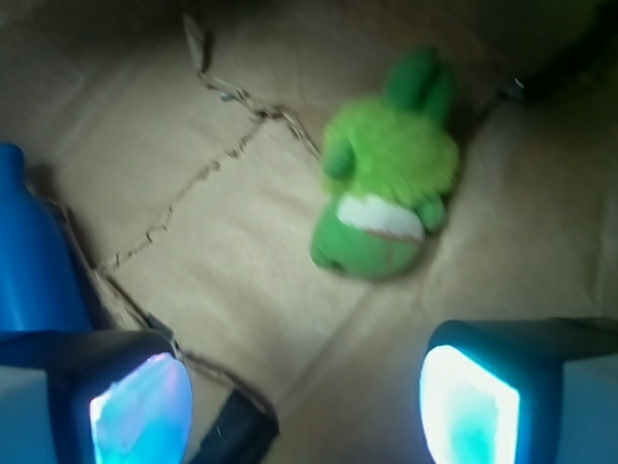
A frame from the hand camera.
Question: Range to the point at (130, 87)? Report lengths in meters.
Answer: It's about 0.163m away.

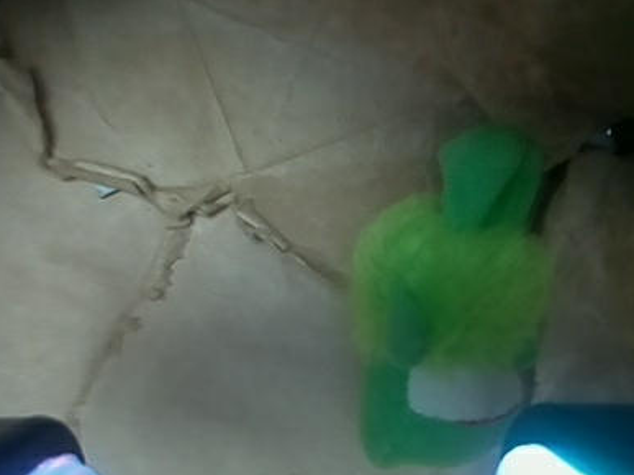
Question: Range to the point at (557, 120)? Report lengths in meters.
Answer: It's about 0.140m away.

